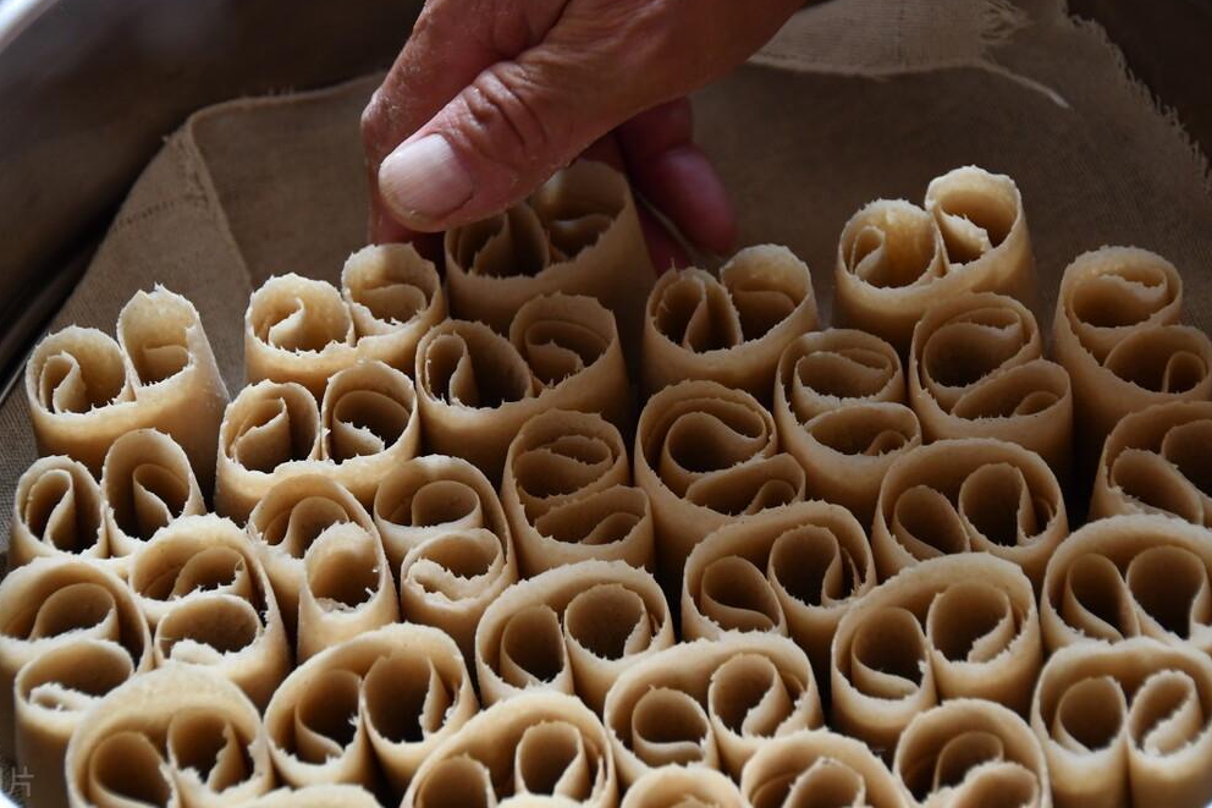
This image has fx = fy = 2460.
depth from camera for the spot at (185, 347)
54.0 centimeters
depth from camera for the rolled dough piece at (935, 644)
47.5 centimeters
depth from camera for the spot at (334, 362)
53.5 centimeters
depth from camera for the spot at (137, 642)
49.6 centimeters
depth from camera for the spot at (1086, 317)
53.6 centimeters
